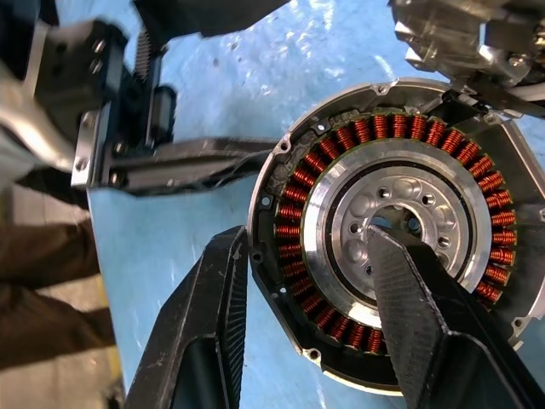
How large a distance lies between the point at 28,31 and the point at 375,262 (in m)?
0.157

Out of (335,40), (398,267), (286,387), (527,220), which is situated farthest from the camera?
(335,40)

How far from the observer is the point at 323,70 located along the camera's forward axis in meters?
0.184

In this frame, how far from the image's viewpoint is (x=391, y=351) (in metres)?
0.083

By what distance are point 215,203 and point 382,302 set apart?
0.420 ft

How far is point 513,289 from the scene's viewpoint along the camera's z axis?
10.1 cm

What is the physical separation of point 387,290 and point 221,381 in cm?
4.8

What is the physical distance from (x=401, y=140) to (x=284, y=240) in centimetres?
5.1

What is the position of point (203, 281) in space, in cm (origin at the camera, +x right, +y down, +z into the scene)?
(-1.4, 1.6, 7.1)

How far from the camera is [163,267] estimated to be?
21.2 cm

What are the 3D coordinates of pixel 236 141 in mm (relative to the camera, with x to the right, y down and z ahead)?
(-11, -23, 117)

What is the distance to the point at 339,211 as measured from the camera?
0.368ft

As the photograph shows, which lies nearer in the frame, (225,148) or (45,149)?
(225,148)

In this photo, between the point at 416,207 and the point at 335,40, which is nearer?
the point at 416,207

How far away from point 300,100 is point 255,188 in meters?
0.094

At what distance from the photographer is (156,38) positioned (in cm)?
15.9

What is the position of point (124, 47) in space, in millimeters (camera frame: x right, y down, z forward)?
(-60, -66, 139)

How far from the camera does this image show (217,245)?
84 millimetres

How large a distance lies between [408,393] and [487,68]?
0.074 meters

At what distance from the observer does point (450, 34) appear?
72 mm

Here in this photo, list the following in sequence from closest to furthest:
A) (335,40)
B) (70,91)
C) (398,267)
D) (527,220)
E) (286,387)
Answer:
(398,267) → (527,220) → (70,91) → (286,387) → (335,40)

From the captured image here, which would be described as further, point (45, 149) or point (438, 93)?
point (45, 149)

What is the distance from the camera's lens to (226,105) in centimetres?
21.6
